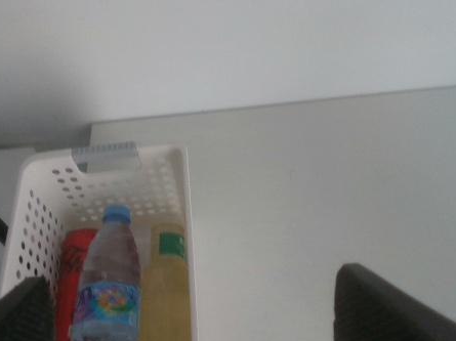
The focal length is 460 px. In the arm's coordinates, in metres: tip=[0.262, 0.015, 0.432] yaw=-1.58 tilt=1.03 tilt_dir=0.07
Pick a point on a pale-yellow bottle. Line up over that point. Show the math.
Pale-yellow bottle: pixel (166, 302)
Going straight down, the gripper lands: below the image
Error right in the image ≈ -0.069 m
Error up in the image ≈ 0.133 m
Image right, in the arm's axes = (cos(yaw), sin(yaw)) = (cos(-1.58), sin(-1.58)) = (-0.009, -1.000)
Image up, in the arm's axes = (-sin(yaw), cos(yaw)) = (1.000, -0.009)
Move = error right · image right + error up · image up = -0.069 · (-0.009, -1.000) + 0.133 · (1.000, -0.009) = (0.134, 0.068) m
Target = tip + move = (0.262, 0.015) + (0.134, 0.068) = (0.396, 0.083) m
Distance to move = √(0.134² + 0.068²) = 0.150 m
Lined up before the move (within 0.02 m)? 0.150 ≥ 0.02, so no
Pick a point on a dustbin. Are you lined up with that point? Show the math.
Dustbin: pixel (40, 219)
Going straight down, the gripper lands: below the image
Error right in the image ≈ -0.201 m
Error up in the image ≈ 0.227 m
Image right, in the arm's axes = (cos(yaw), sin(yaw)) = (cos(-1.58), sin(-1.58)) = (-0.009, -1.000)
Image up, in the arm's axes = (-sin(yaw), cos(yaw)) = (1.000, -0.009)
Move = error right · image right + error up · image up = -0.201 · (-0.009, -1.000) + 0.227 · (1.000, -0.009) = (0.229, 0.199) m
Target = tip + move = (0.262, 0.015) + (0.229, 0.199) = (0.491, 0.214) m
Distance to move = √(0.229² + 0.199²) = 0.303 m
Lined up (within 0.02 m)? 0.303 ≥ 0.02, so no
